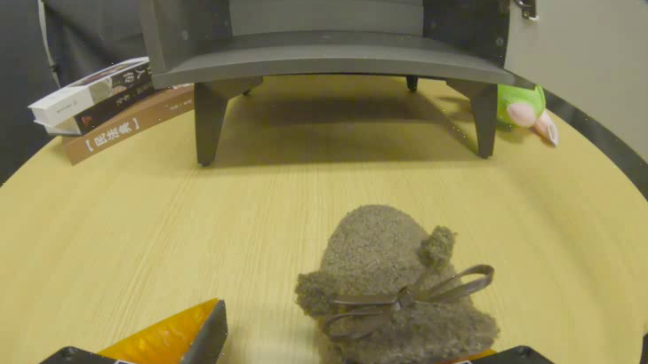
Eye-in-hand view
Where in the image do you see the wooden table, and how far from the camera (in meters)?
(106,242), 0.204m

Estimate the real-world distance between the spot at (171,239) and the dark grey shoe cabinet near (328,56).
Estimated: 0.232m.

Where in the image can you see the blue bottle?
I don't see any blue bottle in this image.

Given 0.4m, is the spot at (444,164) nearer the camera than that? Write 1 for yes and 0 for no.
1

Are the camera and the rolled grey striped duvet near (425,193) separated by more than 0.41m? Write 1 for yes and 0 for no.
This image doesn't seem to have a rolled grey striped duvet in it.

